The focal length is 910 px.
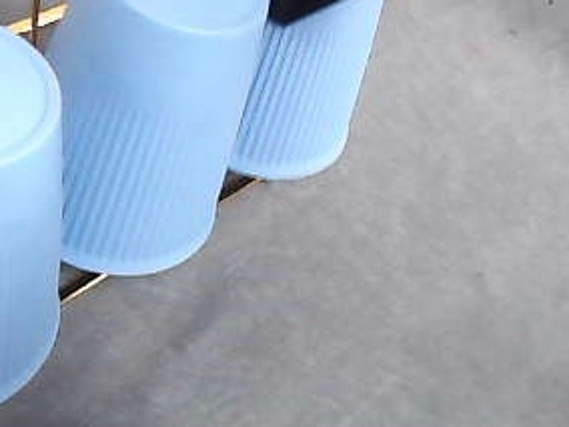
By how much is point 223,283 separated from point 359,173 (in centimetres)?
10.3

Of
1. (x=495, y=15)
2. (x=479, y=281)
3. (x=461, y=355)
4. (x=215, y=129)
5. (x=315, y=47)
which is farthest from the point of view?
(x=495, y=15)

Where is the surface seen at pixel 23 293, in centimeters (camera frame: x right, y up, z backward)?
(-7.6, -2.3, -26.9)

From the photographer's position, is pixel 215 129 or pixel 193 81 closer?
pixel 193 81

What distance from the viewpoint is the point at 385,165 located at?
1.553ft

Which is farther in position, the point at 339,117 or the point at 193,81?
the point at 339,117

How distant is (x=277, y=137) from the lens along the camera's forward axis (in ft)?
1.203

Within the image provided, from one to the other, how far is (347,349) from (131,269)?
11.6 cm

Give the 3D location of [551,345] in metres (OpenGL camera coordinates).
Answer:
(0.132, -0.065, -0.444)

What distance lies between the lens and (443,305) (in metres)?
0.436

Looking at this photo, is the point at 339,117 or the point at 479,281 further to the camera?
the point at 479,281

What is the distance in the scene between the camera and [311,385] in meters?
0.391

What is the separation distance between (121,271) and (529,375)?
207mm

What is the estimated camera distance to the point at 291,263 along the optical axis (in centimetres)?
42.1

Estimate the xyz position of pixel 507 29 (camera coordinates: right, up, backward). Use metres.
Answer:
(0.142, 0.117, -0.569)

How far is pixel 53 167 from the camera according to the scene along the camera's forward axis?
0.810 feet

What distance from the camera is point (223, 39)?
0.906 ft

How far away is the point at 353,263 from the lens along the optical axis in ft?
1.420

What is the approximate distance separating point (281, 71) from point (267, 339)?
12.1cm

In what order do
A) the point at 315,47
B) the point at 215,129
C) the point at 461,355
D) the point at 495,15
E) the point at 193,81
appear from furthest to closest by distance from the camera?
the point at 495,15, the point at 461,355, the point at 315,47, the point at 215,129, the point at 193,81

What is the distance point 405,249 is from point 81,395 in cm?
17.3

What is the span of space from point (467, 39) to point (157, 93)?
1.041 feet

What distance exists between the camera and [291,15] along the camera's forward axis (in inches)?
12.72
